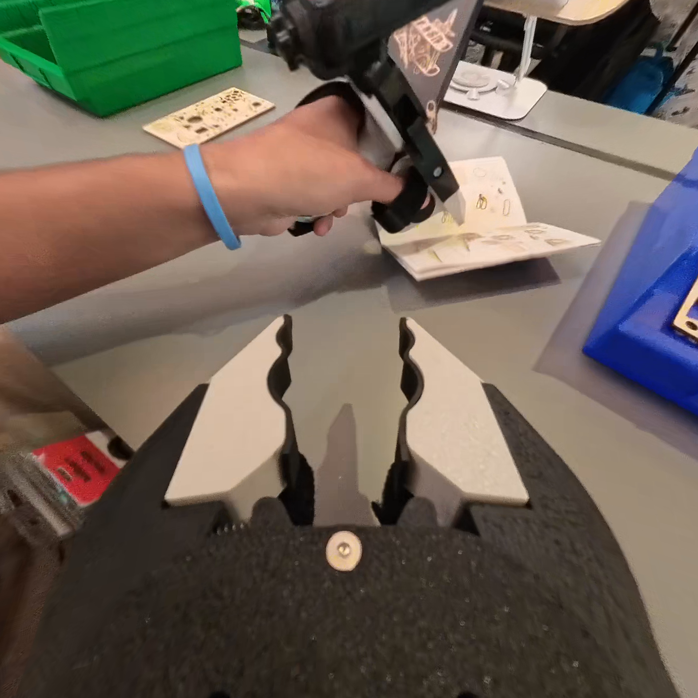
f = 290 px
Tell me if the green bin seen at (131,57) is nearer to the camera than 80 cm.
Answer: yes
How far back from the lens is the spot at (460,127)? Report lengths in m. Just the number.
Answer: 0.42
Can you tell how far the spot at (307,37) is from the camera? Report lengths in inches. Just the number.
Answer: 6
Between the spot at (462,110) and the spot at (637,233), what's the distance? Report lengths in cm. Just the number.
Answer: 31
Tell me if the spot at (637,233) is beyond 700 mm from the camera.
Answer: no
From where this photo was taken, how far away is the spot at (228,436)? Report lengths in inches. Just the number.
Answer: 3
